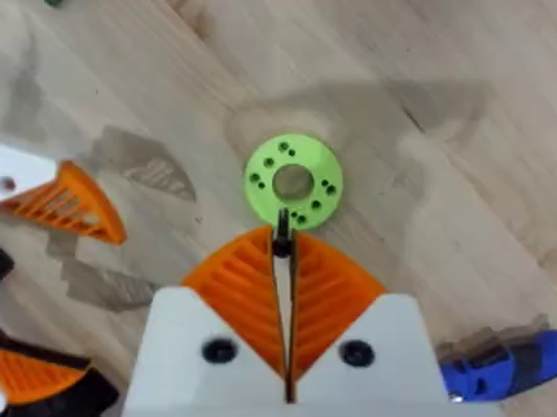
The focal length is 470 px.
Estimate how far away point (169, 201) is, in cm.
45.2
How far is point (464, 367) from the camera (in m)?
0.448
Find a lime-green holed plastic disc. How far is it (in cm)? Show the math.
Pixel: (292, 180)
Endpoints: (245, 172), (342, 188)
Apparent size = √((342 - 245)² + (188 - 172)²) = 98 px
Actual size ≈ 8.9 cm
Depth = focal length · actual size / apparent size = 470 · 8.9 / 98 = 42.7 cm
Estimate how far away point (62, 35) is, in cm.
41.9
